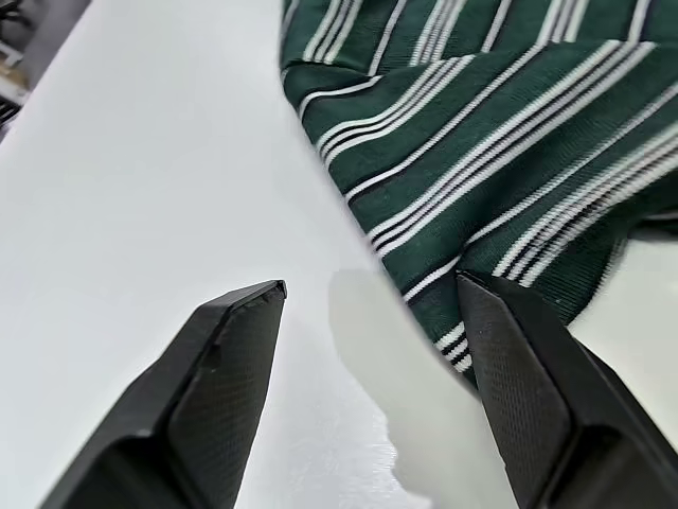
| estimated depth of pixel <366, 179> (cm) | 13 |
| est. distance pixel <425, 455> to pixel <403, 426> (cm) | 1 |
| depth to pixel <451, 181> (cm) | 11 |
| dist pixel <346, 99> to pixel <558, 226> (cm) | 10 |
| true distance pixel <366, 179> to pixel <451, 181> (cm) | 3 |
